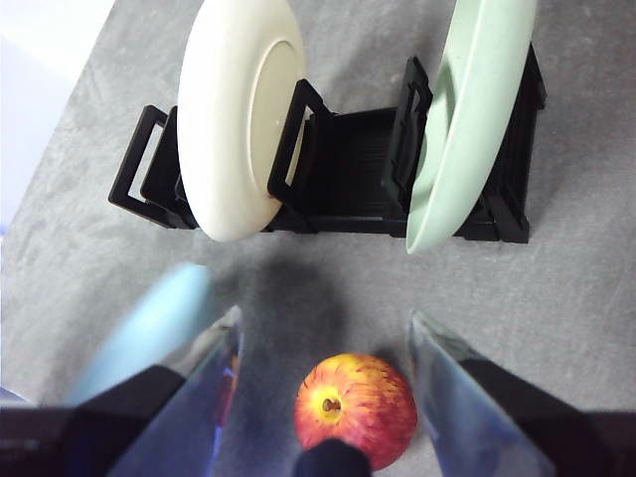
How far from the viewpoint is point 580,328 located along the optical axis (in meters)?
0.270

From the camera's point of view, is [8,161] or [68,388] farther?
[8,161]

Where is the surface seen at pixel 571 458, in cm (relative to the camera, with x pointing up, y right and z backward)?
(-3.1, 3.5, -6.3)

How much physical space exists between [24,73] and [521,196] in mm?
913

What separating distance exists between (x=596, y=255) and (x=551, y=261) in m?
0.026

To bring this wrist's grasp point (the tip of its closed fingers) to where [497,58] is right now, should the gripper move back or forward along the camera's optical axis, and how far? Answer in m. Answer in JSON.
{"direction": "forward", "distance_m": 0.039}

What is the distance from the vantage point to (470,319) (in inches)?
12.08

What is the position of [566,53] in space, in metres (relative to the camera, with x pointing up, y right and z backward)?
(0.137, 0.179, -0.334)

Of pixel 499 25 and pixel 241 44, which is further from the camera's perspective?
pixel 241 44

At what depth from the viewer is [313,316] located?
37.6 centimetres

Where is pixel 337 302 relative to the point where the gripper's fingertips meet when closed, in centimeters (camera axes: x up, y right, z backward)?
(-2.8, 1.0, -23.5)

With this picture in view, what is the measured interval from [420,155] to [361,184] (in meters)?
0.060

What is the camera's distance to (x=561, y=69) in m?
0.333

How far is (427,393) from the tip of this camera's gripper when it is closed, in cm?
3.5

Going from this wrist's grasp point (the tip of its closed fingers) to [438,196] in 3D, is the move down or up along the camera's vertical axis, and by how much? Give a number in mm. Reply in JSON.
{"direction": "up", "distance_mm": 44}

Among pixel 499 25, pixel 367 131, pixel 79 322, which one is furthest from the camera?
pixel 79 322

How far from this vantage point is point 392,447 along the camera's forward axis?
26.0 cm

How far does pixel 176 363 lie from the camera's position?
0.096 meters

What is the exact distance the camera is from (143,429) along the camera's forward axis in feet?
0.245

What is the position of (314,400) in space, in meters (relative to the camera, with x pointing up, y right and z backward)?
(-0.100, -0.007, -0.275)

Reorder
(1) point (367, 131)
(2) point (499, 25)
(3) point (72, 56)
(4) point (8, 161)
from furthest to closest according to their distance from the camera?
(3) point (72, 56), (4) point (8, 161), (1) point (367, 131), (2) point (499, 25)

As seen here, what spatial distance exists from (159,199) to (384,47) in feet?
0.898

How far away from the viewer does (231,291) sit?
437mm

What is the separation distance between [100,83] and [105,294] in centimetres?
43.2

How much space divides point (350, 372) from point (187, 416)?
0.188 metres

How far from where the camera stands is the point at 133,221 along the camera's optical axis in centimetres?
57.8
